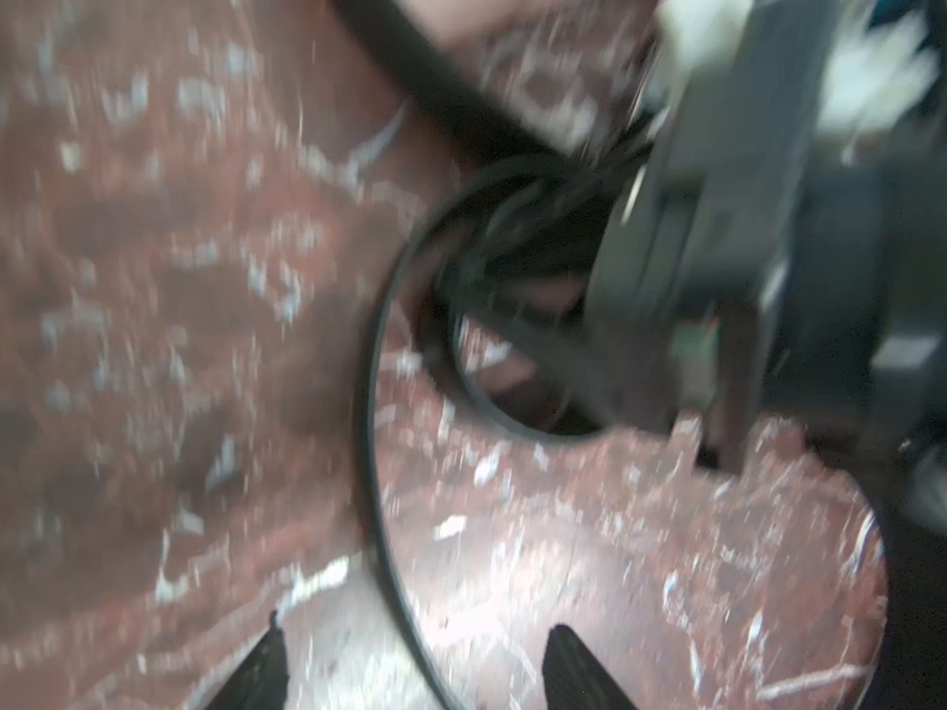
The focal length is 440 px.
**Alignment to the looped belt located at (x=927, y=649), two components please: lateral and vertical. I need it in cm.**
29.6 to the right, 15.2 down

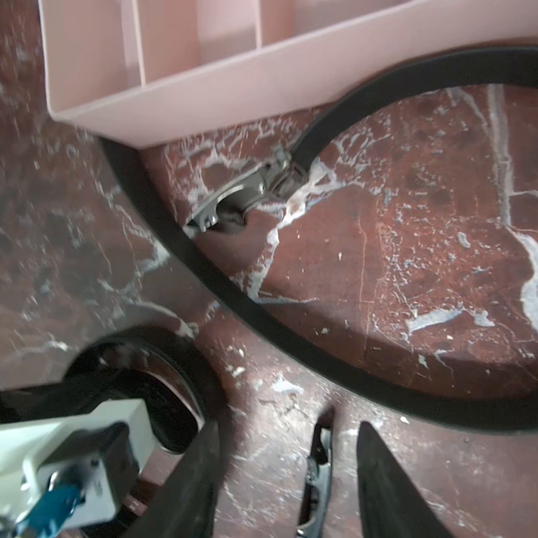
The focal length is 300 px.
**Alignment to the pink storage roll located at (x=235, y=93), two components please: lateral and vertical. I need it in cm.**
3.1 to the left, 9.3 up

